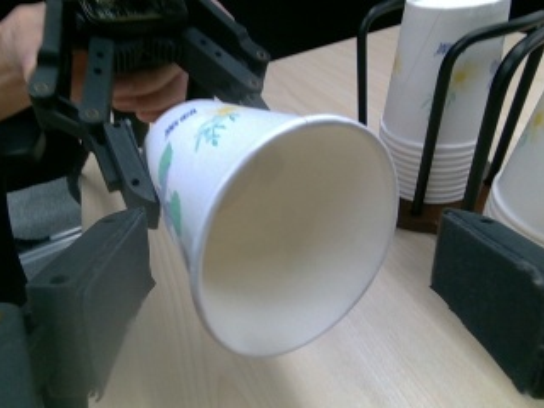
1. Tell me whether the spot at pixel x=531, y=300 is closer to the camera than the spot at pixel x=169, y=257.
yes
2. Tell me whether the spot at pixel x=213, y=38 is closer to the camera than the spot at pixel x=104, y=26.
no
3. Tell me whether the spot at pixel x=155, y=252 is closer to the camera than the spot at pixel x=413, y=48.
no
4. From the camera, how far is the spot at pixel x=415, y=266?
23.7cm
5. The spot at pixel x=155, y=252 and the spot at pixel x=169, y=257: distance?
1.3cm
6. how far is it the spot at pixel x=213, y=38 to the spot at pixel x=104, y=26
5.4cm
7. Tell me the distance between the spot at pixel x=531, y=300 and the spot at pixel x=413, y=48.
18.4cm
